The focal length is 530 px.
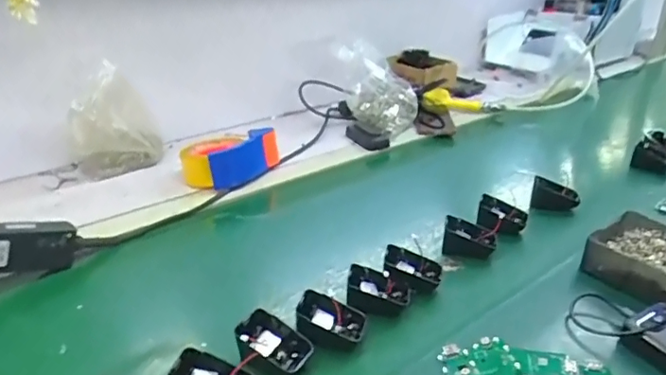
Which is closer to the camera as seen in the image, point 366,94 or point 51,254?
point 51,254

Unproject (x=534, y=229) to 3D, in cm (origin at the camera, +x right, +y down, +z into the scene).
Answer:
(27.4, 5.7, 72.5)

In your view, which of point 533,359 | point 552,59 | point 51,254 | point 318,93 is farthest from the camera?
point 552,59

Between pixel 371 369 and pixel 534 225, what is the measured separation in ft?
1.161

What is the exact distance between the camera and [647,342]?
1.681 ft

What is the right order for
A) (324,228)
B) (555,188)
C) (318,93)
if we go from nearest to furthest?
(555,188)
(324,228)
(318,93)

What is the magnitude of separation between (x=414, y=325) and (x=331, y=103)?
721mm

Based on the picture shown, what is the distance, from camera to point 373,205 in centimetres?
110.3

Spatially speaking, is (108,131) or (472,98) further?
(472,98)

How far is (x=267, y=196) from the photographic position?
2.821 feet

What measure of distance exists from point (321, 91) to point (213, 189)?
0.455 metres

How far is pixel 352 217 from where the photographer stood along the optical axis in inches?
41.48

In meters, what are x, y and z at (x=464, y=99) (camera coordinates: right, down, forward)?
(0.319, -0.213, 1.299)

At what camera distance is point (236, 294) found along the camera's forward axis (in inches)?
34.34

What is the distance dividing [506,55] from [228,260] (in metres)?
1.143

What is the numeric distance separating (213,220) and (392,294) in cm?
31.2

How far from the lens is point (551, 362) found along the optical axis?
1.610 feet

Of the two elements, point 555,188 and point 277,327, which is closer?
point 277,327

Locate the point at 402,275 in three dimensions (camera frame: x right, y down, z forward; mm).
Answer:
(77, 96, 587)

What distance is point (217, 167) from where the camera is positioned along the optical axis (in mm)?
816

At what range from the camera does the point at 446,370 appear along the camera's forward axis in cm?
48.8

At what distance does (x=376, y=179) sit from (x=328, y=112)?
203 mm

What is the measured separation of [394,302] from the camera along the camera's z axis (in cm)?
56.2
